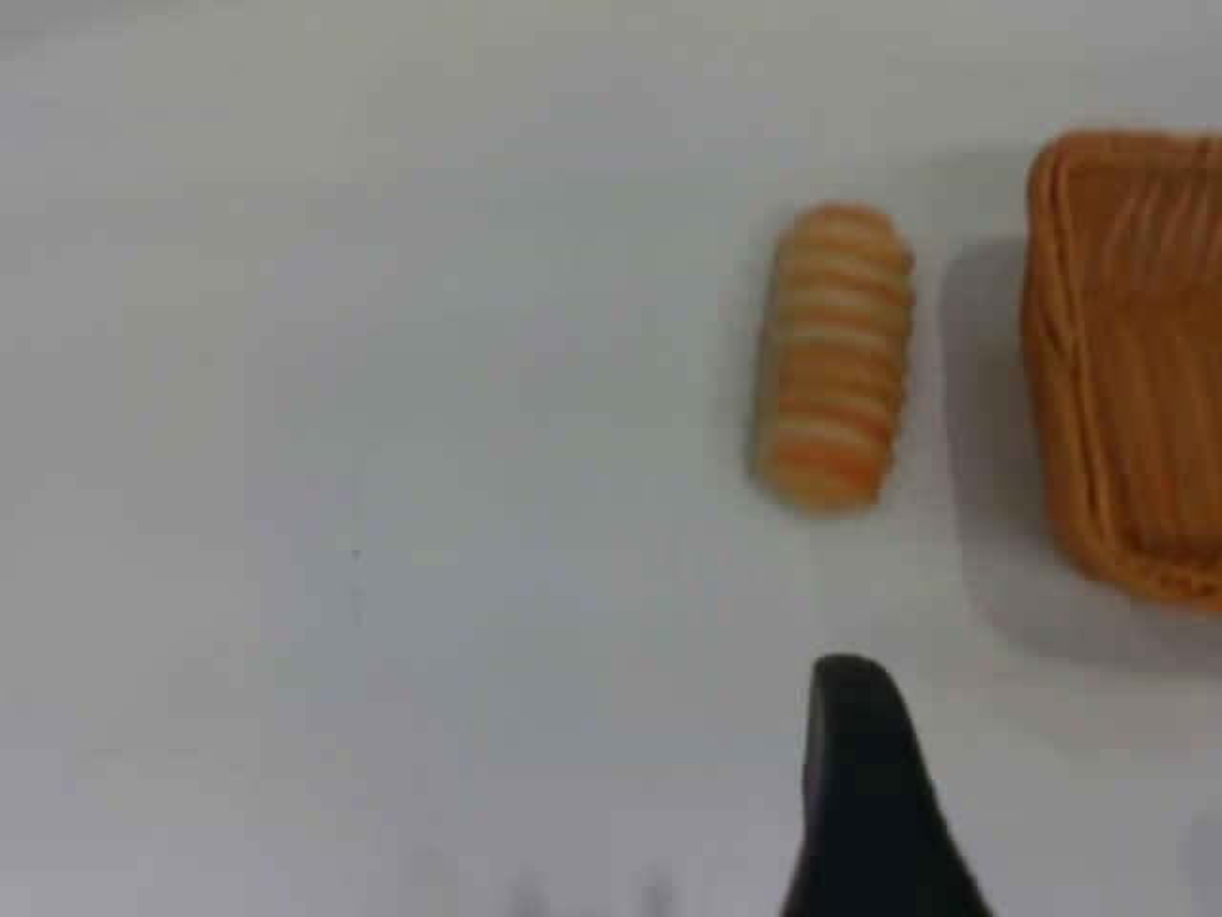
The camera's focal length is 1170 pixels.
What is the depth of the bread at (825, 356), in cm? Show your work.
True size ≈ 6.2 cm
Endpoints: (762, 351), (906, 364)
Size in pixels = √((906 − 762)² + (364 − 351)²) = 145 px
Distance = focal length × true size / size in pixels = 1170 × 6.2 / 145 = 50.0 cm
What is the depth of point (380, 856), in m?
0.45
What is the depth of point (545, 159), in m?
0.57
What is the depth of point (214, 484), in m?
0.50
